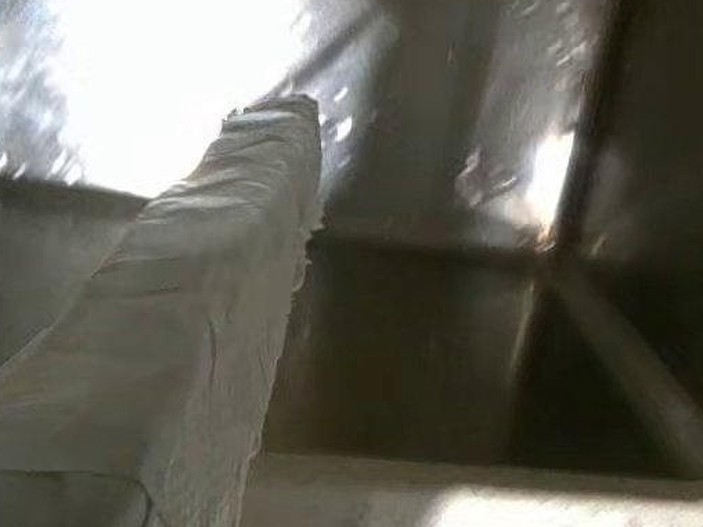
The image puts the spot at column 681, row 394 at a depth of 0.34 m.
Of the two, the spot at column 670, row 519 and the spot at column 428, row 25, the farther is the spot at column 428, row 25.
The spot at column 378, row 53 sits 0.46 m from the camera.
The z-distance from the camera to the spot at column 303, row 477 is 0.29 m.
